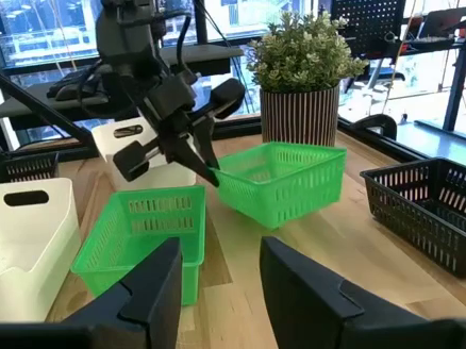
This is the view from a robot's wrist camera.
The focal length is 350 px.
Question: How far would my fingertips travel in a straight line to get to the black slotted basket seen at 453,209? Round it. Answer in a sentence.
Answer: The black slotted basket seen at 453,209 is located 43 cm from the end effector's fingertips.

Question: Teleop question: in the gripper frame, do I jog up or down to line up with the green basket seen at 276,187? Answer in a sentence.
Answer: For pointing at the green basket seen at 276,187, the required vertical shift in the gripper frame is down.

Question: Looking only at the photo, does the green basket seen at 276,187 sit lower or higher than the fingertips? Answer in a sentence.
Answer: In the photo, the green basket seen at 276,187 appears higher than the fingertips.

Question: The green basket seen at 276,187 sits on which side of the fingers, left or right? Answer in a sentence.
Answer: With respect to the fingers, the green basket seen at 276,187 is located on the right.

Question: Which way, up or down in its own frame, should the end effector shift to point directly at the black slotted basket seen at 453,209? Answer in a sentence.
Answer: In the end effector's frame, the vertical direction toward the black slotted basket seen at 453,209 is down.

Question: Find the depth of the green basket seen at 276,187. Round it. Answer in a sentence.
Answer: From the lens, the green basket seen at 276,187 is about 35 cm away.

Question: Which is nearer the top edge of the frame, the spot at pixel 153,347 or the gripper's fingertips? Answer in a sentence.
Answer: The gripper's fingertips are closer to the top edge than the spot at pixel 153,347.

